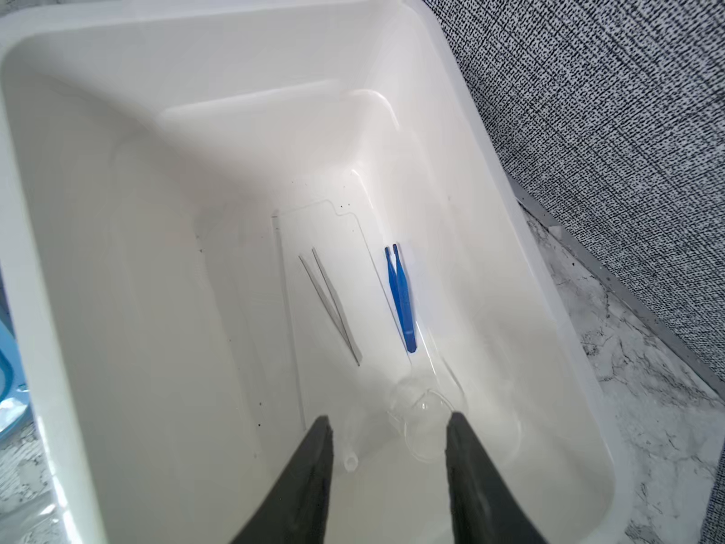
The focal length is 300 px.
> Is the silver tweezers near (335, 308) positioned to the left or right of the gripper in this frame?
left
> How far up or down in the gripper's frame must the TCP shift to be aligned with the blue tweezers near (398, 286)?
down 7.8 cm
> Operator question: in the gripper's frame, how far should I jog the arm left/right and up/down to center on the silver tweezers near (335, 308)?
left 4.7 cm / down 9.3 cm
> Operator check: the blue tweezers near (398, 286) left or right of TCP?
right
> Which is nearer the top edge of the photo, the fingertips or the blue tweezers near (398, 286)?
the blue tweezers near (398, 286)
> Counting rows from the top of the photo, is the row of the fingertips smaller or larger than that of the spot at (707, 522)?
smaller
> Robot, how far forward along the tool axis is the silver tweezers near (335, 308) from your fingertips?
19.5 cm
